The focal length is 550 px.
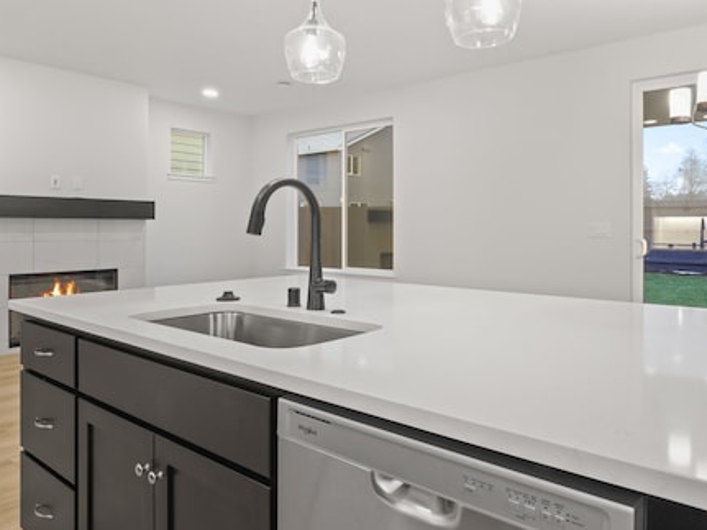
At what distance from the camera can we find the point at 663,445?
0.63 metres

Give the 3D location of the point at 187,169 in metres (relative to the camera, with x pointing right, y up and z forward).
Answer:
(-1.98, 1.16, 6.64)

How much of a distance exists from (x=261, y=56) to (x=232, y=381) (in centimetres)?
414

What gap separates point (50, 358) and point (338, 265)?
188 inches

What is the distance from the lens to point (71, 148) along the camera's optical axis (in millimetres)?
5159

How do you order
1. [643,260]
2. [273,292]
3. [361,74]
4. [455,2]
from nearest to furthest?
[455,2]
[273,292]
[643,260]
[361,74]

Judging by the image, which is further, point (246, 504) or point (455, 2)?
point (455, 2)

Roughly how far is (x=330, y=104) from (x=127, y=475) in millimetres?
5385

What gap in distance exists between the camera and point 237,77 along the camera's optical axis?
17.5 ft

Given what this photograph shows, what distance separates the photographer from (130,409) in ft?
4.44

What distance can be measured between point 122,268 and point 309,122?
2.63m

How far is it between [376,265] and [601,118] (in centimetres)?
278

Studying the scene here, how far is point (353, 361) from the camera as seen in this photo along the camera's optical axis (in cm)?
102

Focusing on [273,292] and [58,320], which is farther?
[273,292]

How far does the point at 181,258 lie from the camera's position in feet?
21.3

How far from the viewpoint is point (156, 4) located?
3570mm

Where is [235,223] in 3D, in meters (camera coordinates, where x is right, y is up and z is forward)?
(-1.49, 0.53, 7.01)

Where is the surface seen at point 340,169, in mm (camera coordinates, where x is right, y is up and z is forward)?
(-147, 1116, 6348)

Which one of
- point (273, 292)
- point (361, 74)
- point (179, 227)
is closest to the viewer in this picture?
point (273, 292)

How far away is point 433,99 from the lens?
5219 mm

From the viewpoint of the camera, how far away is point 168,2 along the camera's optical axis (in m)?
3.54

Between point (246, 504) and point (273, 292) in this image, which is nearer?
point (246, 504)

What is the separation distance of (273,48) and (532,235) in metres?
2.67
